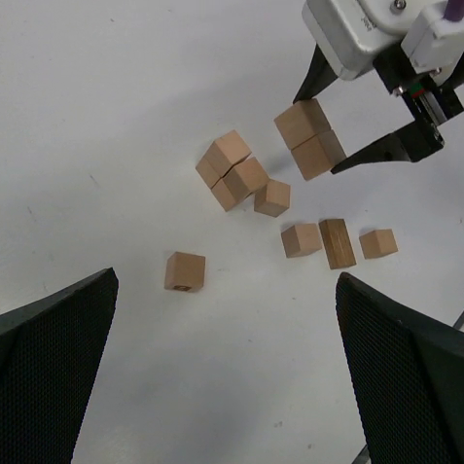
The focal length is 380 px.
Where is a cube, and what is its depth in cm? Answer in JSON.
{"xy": [185, 276], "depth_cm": 34.8}
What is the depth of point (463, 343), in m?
0.079
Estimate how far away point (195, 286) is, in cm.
35.1
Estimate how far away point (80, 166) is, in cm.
36.8
